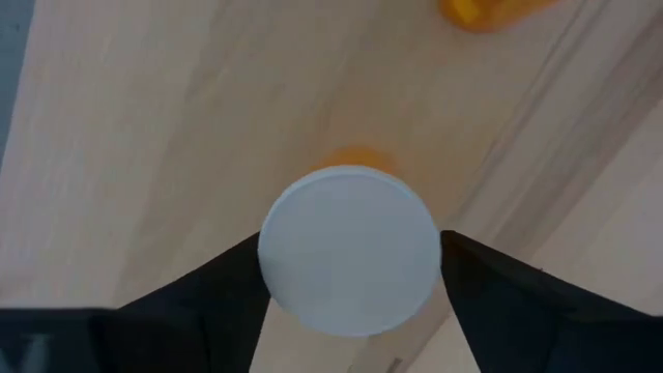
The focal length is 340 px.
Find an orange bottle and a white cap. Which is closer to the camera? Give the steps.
Orange bottle: at (482, 16), depth ≈ 11.7 cm
White cap: at (350, 249), depth ≈ 8.3 cm
Comparison: 8.3 < 11.7
Answer: white cap
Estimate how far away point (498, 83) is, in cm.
12.6
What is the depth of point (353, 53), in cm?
12.8
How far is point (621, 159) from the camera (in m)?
0.171
